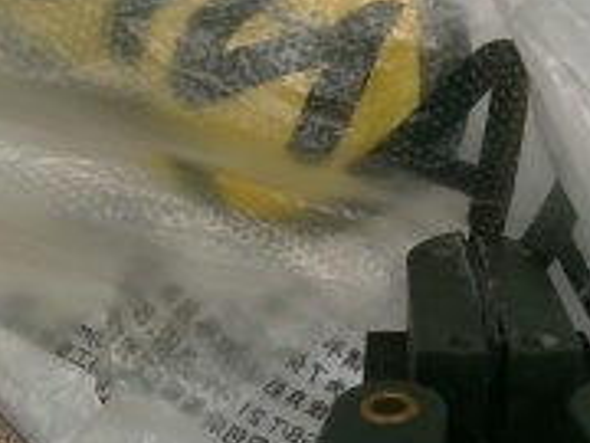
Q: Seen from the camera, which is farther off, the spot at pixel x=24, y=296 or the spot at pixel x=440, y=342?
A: The spot at pixel x=24, y=296
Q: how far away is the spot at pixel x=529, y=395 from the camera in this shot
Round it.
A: ~0.07 metres
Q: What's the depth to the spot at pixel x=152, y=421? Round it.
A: ~0.10 metres
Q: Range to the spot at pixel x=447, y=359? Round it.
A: ~0.07 metres
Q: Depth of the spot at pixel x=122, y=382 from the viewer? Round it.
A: ~0.11 metres
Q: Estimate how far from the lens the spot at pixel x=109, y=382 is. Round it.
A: ~0.11 metres
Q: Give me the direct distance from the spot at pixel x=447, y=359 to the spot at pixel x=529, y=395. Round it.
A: ~0.01 metres
